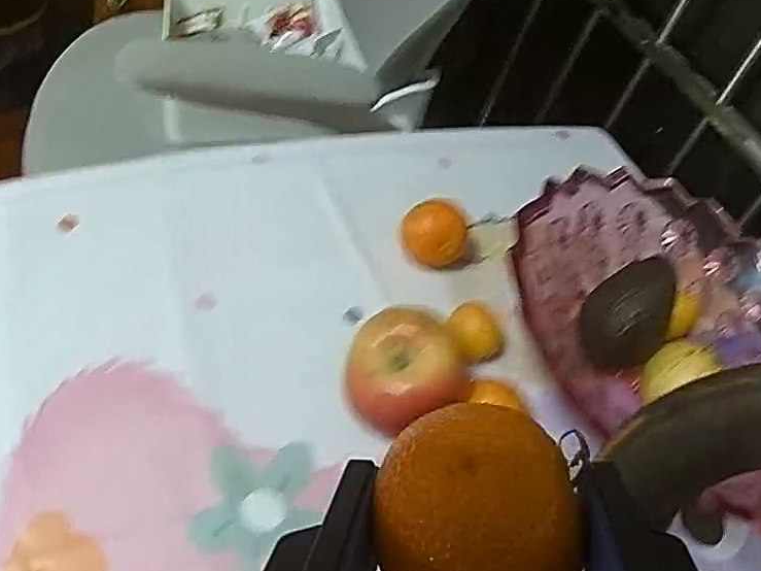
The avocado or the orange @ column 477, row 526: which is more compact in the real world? orange
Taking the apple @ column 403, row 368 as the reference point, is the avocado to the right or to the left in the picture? right
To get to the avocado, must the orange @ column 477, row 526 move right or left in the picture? right
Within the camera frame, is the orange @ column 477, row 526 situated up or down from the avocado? down
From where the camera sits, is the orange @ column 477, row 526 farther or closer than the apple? closer
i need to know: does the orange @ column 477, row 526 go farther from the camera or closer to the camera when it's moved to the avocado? farther
